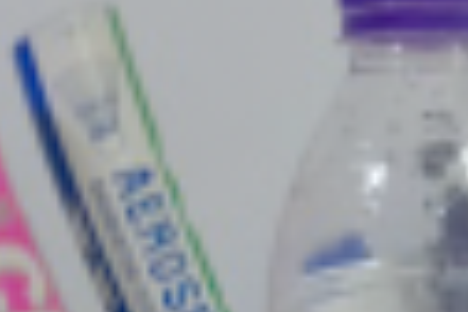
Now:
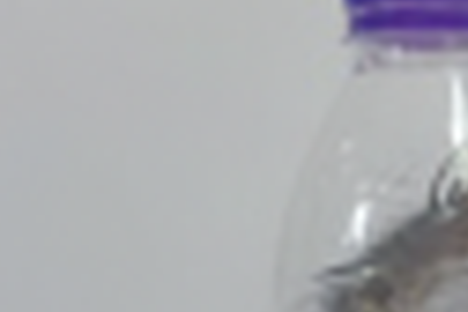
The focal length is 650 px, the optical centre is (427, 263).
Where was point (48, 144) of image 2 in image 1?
out of view
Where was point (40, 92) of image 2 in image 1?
out of view
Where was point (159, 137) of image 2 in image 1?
out of view
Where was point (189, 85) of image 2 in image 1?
out of view
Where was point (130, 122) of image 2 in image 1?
out of view
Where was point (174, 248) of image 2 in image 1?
out of view
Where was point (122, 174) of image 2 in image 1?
out of view
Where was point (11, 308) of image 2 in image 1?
out of view
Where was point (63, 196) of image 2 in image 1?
out of view
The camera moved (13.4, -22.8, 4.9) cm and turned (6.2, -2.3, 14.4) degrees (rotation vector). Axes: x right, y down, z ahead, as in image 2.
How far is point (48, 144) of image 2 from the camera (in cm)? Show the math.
Match in image 1: out of view, so can't triangulate
Estimated depth ≈ 49.2 cm
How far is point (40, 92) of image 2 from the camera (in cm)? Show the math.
Match in image 1: out of view, so can't triangulate
Estimated depth ≈ 48.4 cm
